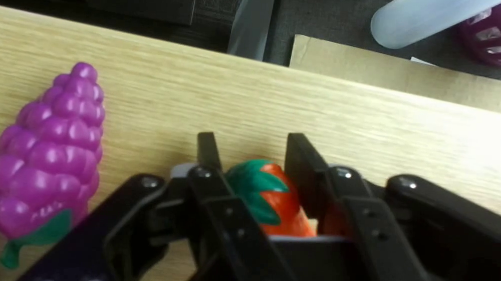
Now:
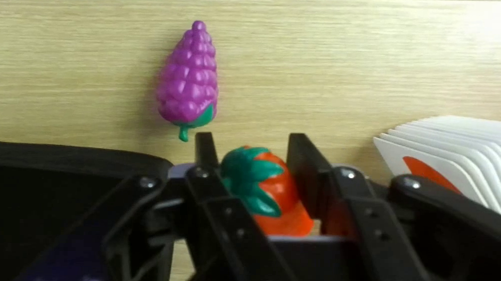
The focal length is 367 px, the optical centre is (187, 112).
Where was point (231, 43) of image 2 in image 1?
[139, 108]
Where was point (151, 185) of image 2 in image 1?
on the gripper
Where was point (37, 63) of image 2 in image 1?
out of view
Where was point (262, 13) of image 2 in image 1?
[194, 72]
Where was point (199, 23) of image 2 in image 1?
[85, 67]
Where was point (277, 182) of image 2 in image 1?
moved
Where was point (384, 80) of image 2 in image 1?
hidden
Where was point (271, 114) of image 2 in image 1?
hidden
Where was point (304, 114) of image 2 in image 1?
hidden
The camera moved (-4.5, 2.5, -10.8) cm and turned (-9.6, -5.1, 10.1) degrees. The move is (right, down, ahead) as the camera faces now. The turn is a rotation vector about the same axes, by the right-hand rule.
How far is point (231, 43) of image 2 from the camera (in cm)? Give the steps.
Same point in image 1: (139, 108)
Lens distortion: small
Without the rotation = (139, 108) rotated by (9.6, 5.1, -10.1) degrees = (166, 52)
Disparity in x = 166 − 231 = -65 px
Pixels from centre = 166 − 187 = -21 px
Depth = (focal length × move right − pixels from centre × move ahead) / disparity = (367 × (-4.5) − (-21) × (-10.8)) / (-65) = (-1651.5 − 226.8) / (-65) = -1878.3 / (-65) = 28.9 cm
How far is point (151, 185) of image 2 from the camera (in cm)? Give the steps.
Same point in image 1: it moves with the camera, so can't triangulate
Estimated depth ≈ 11.7 cm
